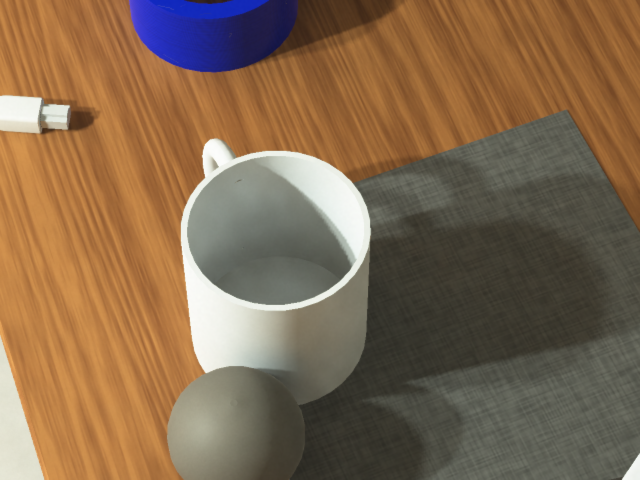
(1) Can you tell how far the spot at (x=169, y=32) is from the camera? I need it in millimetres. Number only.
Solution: 1070
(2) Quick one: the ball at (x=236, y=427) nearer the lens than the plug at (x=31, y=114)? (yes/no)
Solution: yes
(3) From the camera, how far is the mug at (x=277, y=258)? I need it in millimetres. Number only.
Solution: 1020
